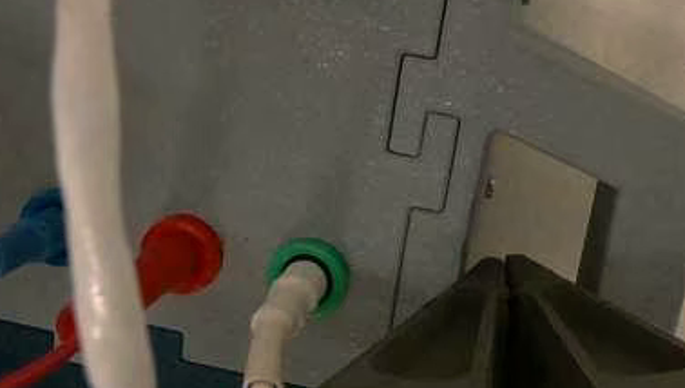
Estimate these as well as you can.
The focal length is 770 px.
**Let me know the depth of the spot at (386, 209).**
~12.4 centimetres

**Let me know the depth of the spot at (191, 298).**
~13.8 centimetres

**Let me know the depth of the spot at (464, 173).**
~11.9 centimetres

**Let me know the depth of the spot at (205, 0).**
~12.3 centimetres

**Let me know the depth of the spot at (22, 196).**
~14.3 centimetres

